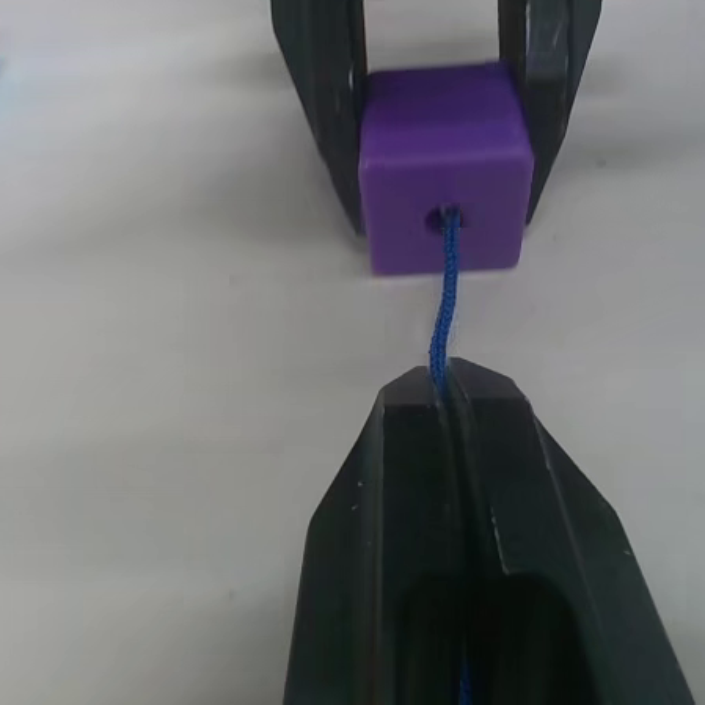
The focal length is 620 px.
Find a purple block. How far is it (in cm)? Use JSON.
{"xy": [445, 143], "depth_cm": 10.5}
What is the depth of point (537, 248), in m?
0.12
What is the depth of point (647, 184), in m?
0.13
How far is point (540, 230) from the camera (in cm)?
12.7
